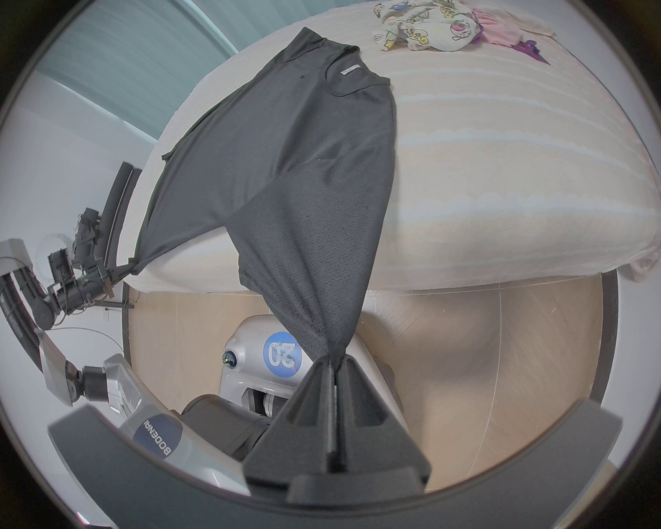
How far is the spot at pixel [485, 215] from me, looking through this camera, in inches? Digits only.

4.9

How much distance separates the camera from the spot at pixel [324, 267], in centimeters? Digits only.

12.3

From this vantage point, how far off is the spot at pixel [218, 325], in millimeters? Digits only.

760

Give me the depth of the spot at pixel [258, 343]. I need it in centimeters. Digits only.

36.6

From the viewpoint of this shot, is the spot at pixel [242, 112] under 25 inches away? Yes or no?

Yes

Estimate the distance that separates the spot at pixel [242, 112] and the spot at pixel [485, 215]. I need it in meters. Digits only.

0.422

